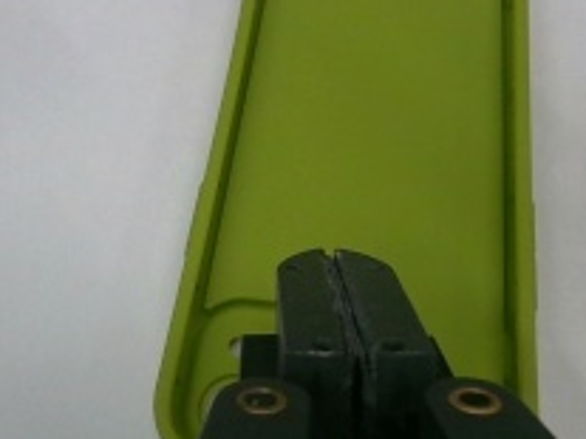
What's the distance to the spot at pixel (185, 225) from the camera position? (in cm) 15.4
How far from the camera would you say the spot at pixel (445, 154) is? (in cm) 16.0
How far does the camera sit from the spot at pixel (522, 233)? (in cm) 14.2
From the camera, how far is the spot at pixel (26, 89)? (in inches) 6.9
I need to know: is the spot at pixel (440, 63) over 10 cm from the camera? yes
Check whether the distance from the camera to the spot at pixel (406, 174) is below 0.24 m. yes
